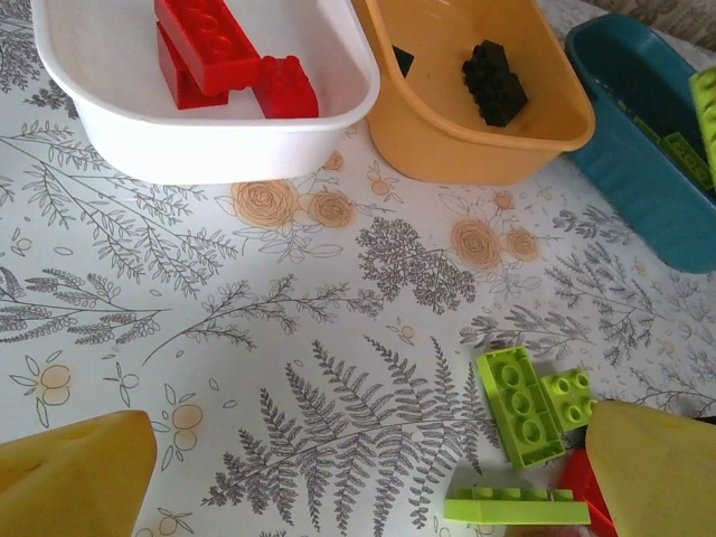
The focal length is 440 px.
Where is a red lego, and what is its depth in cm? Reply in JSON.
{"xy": [222, 60], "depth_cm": 22.2}
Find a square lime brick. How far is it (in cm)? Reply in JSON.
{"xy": [567, 394], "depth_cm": 25.2}
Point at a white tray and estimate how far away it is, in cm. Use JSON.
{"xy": [95, 45], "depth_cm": 26.4}
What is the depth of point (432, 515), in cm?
21.7
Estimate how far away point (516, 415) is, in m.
0.25
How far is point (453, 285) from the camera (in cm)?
28.4
